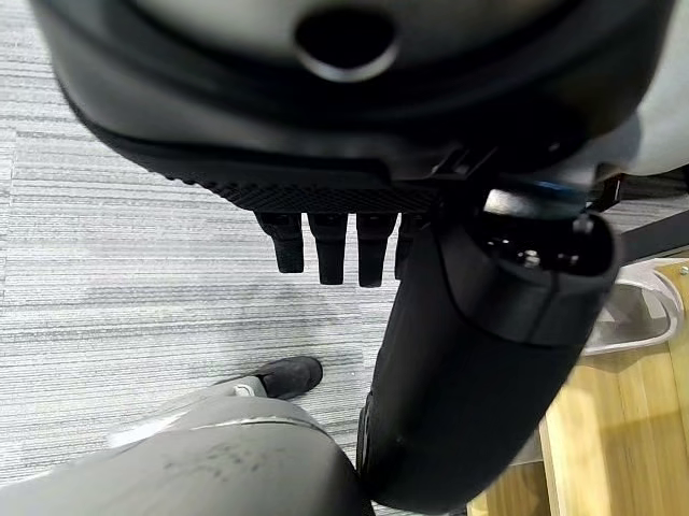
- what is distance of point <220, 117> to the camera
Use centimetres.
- about 5.1 cm
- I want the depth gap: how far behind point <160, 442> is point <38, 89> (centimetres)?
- about 45.8 cm
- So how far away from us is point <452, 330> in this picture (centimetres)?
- about 6.1 cm
